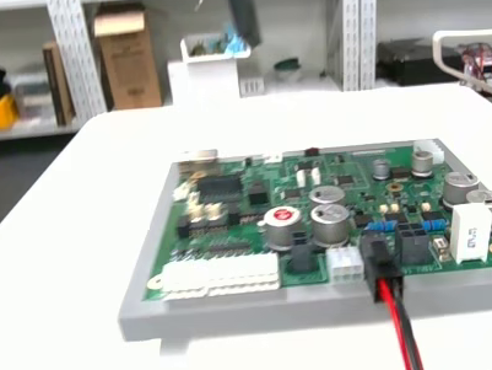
> Viewed from the camera, which direction does the white connector block @ (341, 266) move if it trades places with the white multi-pin connector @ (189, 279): right or left? Format: JSON
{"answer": "left"}
> To touch the white multi-pin connector and then the white connector block @ (341, 266), should the gripper travel to the left or right? Format: JSON
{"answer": "right"}
